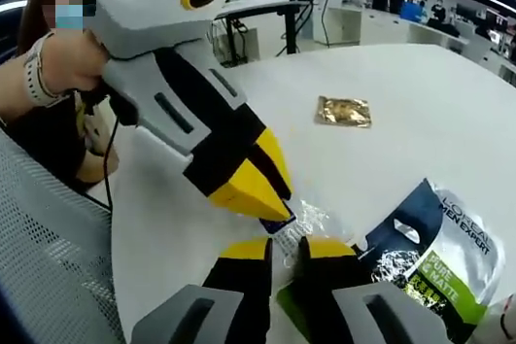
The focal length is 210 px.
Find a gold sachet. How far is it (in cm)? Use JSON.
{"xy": [344, 111], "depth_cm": 24.0}
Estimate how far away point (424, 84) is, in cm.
31.6
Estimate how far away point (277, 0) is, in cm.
39.8
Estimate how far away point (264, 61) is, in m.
0.404
